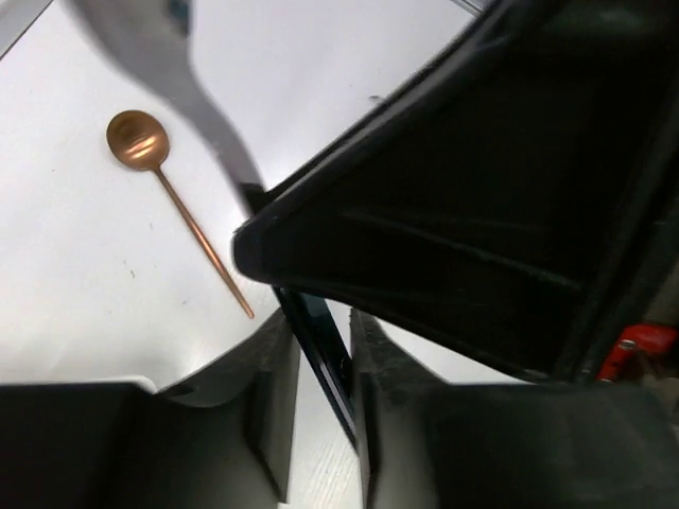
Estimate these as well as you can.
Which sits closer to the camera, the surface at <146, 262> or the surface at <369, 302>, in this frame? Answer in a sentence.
From the camera's viewpoint, the closer of the surface at <146, 262> and the surface at <369, 302> is the surface at <369, 302>.
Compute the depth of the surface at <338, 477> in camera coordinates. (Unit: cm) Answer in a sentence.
The z-distance from the camera to the surface at <338, 477> is 37.2 cm.
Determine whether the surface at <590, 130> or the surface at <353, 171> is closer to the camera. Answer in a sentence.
Between the surface at <590, 130> and the surface at <353, 171>, the one closer to the camera is the surface at <590, 130>.
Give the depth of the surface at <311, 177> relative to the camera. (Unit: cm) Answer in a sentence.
The surface at <311, 177> is at a depth of 8.8 cm.
